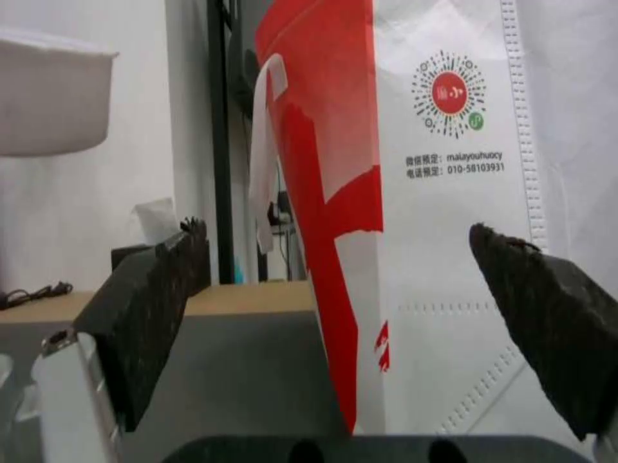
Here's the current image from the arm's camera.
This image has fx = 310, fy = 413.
Q: Has pixel <573, 129> got more than 4.5 inches of space between it and the camera? Return a boolean.
A: True
Q: What's the distance from my viewpoint to pixel <293, 308>?
A: Around 23.5 inches.
Q: Compute the depth of pixel <496, 188> in camera coordinates.
A: About 7.5 inches.
Q: Tell me if pixel <346, 336> is nearer to the camera than 4 inches. Return a boolean.
A: False
Q: I'm wondering how far pixel <573, 129> is from pixel <293, 308>.
A: ~18.8 inches
Q: is pixel <340, 31> further away than 5.1 inches from cam
Return a boolean.
A: True
